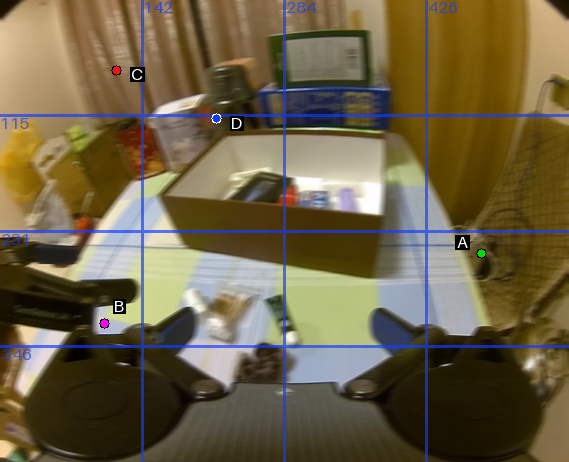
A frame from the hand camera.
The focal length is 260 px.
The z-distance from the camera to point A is 68.6 centimeters.
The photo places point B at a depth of 36.1 centimeters.
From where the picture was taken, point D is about 55.0 centimeters away.
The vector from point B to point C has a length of 172.4 centimeters.
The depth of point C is 119.5 centimeters.
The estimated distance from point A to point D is 86.2 centimeters.
